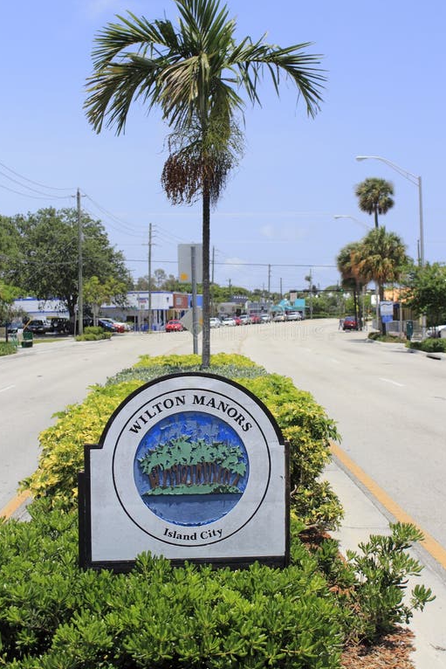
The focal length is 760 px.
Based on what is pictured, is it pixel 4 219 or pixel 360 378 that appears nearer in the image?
pixel 360 378

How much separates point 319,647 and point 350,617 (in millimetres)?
972

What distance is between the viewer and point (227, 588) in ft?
10.4

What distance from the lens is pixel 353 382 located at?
19846mm

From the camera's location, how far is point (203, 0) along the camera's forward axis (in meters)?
8.46

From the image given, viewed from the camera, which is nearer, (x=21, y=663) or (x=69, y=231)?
(x=21, y=663)

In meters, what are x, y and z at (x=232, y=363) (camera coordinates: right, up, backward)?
(0.15, -0.47, -12.28)

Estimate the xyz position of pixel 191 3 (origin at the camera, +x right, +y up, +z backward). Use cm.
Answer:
(-35, 370, -850)

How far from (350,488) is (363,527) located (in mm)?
1575

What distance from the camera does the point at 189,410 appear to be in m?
3.48

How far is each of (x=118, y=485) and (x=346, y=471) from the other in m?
5.85

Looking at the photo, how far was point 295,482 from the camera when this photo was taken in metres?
5.66

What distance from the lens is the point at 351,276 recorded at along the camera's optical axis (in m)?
67.7

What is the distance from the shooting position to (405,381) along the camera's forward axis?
67.1 ft

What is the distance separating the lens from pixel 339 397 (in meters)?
16.4

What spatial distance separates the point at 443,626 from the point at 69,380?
60.6ft

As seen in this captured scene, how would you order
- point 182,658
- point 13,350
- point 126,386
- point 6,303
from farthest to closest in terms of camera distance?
point 6,303
point 13,350
point 126,386
point 182,658

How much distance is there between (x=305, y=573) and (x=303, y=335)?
189ft

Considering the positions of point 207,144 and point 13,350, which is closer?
point 207,144

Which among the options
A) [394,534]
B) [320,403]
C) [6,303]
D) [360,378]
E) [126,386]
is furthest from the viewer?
[6,303]

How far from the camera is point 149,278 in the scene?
78.3 meters

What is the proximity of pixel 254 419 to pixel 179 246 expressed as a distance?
30.4ft

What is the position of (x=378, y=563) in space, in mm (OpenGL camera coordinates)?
(893, -1316, -4404)
